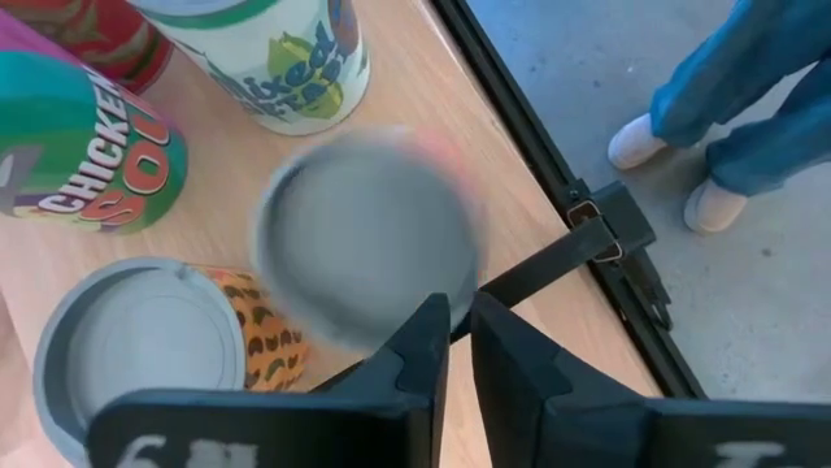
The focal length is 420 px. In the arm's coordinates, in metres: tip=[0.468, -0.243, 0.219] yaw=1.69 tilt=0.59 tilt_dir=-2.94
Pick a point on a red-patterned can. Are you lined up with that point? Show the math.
Red-patterned can: pixel (99, 27)
Spot straight below the gripper: (454, 323)
Gap right in the picture ~ -0.145 m
Gap up in the picture ~ 0.120 m
Picture right, in the arm's axes = (cos(yaw), sin(yaw)) = (cos(1.69), sin(1.69)) = (-0.119, 0.993)
Picture up, in the arm's axes = (-sin(yaw), cos(yaw)) = (-0.993, -0.119)
Move = gap right * picture right + gap up * picture up = -0.145 * (-0.119, 0.993) + 0.120 * (-0.993, -0.119) = (-0.102, -0.158) m
Target = tip + move = (0.468, -0.243) + (-0.102, -0.158) = (0.366, -0.401) m
Distance to move = sqrt((-0.102)**2 + (-0.158)**2) = 0.188 m
Lined up (within 0.02 m)? 0.188 >= 0.02, so no
